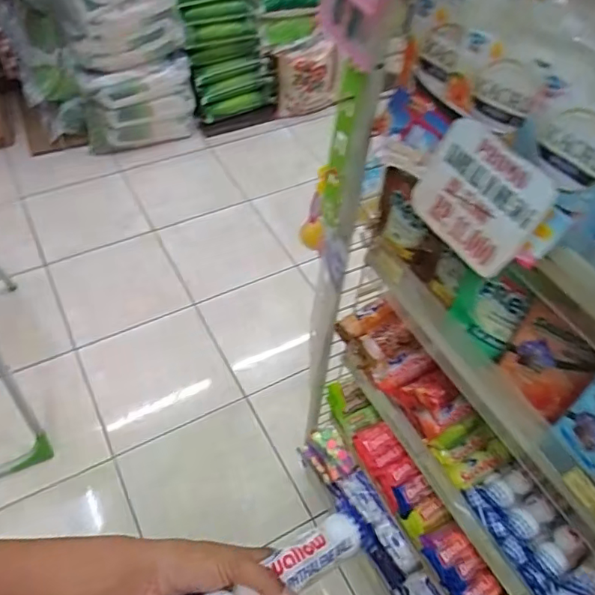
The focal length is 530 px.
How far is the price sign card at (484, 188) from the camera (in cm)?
49.9
